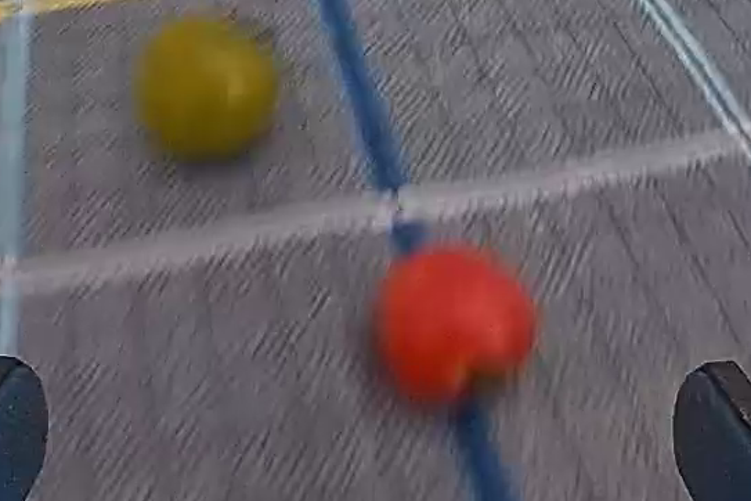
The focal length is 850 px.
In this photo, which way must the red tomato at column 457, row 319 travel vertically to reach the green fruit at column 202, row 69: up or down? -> up
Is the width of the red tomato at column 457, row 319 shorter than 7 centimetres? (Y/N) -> Y
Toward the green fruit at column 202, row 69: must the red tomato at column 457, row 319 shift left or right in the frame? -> left
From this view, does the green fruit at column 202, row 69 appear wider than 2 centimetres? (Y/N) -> Y
